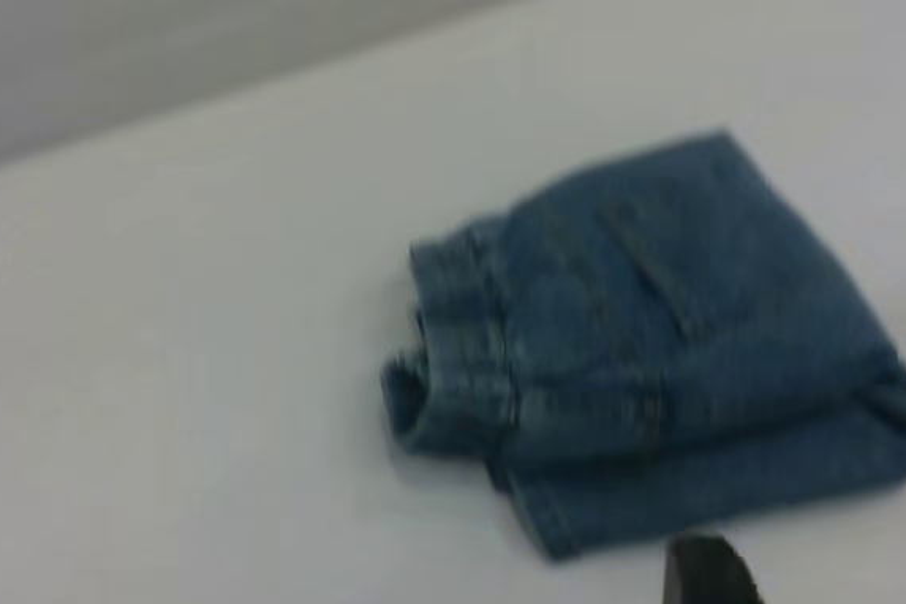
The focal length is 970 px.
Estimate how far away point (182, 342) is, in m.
0.562
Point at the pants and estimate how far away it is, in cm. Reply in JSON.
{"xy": [655, 331], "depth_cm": 51.7}
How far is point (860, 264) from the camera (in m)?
0.625
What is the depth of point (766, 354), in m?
0.508
